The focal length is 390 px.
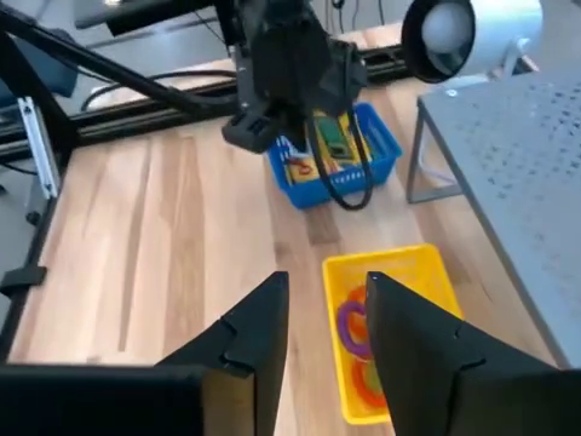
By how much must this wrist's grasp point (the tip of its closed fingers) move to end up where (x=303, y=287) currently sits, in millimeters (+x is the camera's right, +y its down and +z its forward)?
(4, 60, 336)

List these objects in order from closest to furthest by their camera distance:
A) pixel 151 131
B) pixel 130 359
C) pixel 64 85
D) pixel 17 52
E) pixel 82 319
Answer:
pixel 130 359, pixel 82 319, pixel 17 52, pixel 151 131, pixel 64 85

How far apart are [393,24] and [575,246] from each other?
62.8 cm

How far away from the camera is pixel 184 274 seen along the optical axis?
1.574 feet

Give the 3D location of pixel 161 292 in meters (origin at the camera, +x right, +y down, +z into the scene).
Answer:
(-0.154, 0.089, 0.469)

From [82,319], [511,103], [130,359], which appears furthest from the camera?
[82,319]

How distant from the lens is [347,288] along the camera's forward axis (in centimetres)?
41.2

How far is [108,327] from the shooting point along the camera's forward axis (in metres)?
0.451

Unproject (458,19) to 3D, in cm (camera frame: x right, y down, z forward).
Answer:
(20.0, -23.6, 46.5)

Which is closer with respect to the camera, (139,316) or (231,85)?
(139,316)

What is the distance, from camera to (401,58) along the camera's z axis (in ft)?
2.157

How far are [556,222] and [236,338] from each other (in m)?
0.285

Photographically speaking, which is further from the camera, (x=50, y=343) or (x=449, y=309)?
(x=50, y=343)

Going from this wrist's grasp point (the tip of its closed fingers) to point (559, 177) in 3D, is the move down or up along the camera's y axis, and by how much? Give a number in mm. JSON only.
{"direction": "up", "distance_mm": 50}

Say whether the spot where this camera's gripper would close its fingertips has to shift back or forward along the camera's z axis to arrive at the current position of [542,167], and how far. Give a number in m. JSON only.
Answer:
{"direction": "forward", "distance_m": 0.195}

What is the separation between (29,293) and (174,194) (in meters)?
0.223

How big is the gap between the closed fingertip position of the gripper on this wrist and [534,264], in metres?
0.211

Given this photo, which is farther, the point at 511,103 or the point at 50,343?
the point at 50,343

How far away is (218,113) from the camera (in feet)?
2.155

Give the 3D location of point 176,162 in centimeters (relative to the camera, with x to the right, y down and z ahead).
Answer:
(-17.7, -8.5, 60.9)

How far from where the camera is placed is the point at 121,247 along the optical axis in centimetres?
52.1

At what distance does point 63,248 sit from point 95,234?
0.045 metres

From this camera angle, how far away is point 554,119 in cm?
33.4

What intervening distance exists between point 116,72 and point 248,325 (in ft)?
2.011

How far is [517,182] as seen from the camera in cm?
29.9

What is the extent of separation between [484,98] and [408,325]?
1.159 feet

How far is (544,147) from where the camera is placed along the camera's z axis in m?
0.317
